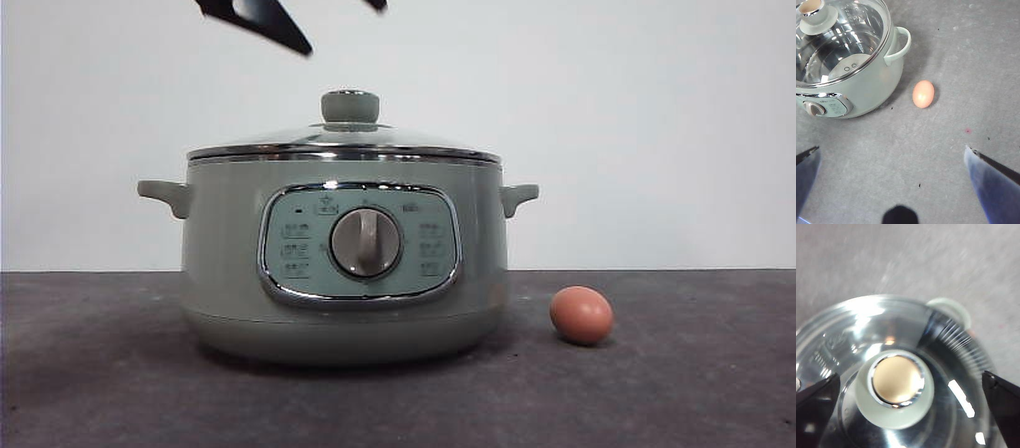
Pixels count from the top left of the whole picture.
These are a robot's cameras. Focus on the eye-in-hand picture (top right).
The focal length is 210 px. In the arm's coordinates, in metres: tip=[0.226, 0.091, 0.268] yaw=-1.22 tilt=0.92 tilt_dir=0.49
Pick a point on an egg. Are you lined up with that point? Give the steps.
Egg: at (923, 93)
Spot straight below the gripper: (922, 205)
Error right in the image: about 0.015 m
Error up in the image: about 0.190 m
Image right, in the arm's axes = (cos(yaw), sin(yaw)) = (cos(-1.22), sin(-1.22)) = (0.344, -0.939)
Image up, in the arm's axes = (-sin(yaw), cos(yaw)) = (0.939, 0.344)
Move = error right * image right + error up * image up = 0.015 * (0.344, -0.939) + 0.190 * (0.939, 0.344) = (0.184, 0.051) m
New position = tip + move = (0.226, 0.091) + (0.184, 0.051) = (0.410, 0.142) m
Length of the move = sqrt(0.184^2 + 0.051^2) = 0.191 m
Lined up (within 0.02 m)? 0.191 >= 0.02, so no
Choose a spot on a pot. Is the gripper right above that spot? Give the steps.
Pot: at (866, 88)
Spot straight below the gripper: (922, 205)
Error right in the image: about -0.082 m
Error up in the image: about 0.173 m
Image right, in the arm's axes = (cos(yaw), sin(yaw)) = (cos(-1.22), sin(-1.22)) = (0.344, -0.939)
Image up, in the arm's axes = (-sin(yaw), cos(yaw)) = (0.939, 0.344)
Move = error right * image right + error up * image up = -0.082 * (0.344, -0.939) + 0.173 * (0.939, 0.344) = (0.134, 0.137) m
New position = tip + move = (0.226, 0.091) + (0.134, 0.137) = (0.360, 0.228) m
Length of the move = sqrt(0.134^2 + 0.137^2) = 0.192 m
Lined up (within 0.02 m)? 0.192 >= 0.02, so no
